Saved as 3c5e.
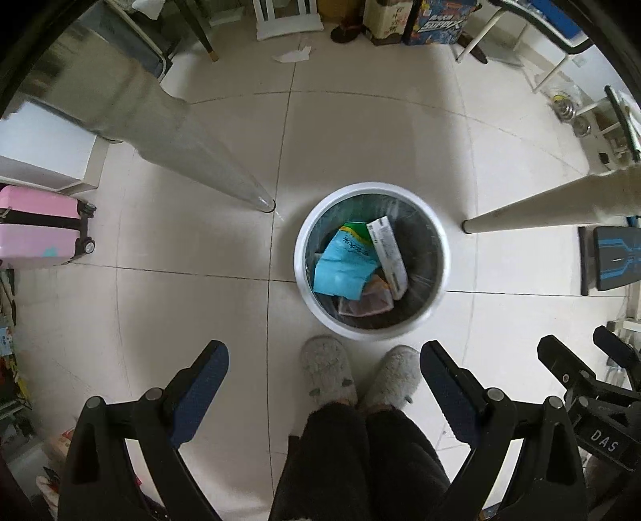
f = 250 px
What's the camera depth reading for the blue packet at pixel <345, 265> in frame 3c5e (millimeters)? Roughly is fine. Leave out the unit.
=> 406
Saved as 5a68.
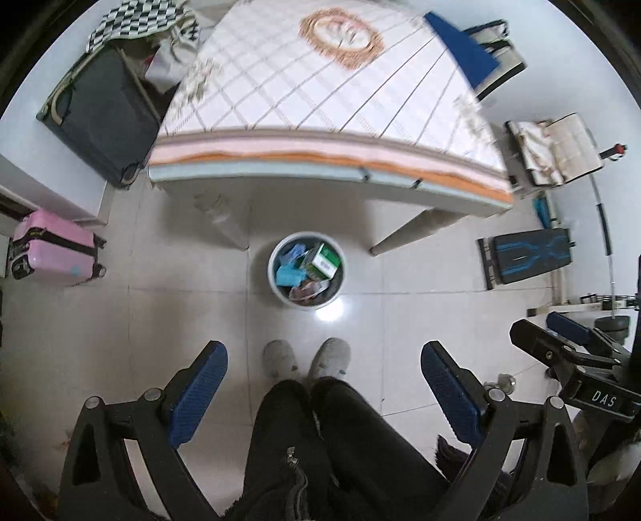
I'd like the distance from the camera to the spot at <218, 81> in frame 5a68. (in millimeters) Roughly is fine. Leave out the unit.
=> 264
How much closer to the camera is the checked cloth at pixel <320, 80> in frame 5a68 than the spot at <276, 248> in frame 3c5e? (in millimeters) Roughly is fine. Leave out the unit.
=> 167
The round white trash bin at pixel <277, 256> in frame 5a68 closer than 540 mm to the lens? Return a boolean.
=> false
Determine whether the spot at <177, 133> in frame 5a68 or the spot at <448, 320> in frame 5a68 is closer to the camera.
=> spot at <177, 133> in frame 5a68
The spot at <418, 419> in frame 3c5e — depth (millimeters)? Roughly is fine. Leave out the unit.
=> 447
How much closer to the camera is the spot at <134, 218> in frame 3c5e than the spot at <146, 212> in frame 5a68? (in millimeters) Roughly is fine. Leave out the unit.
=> 347
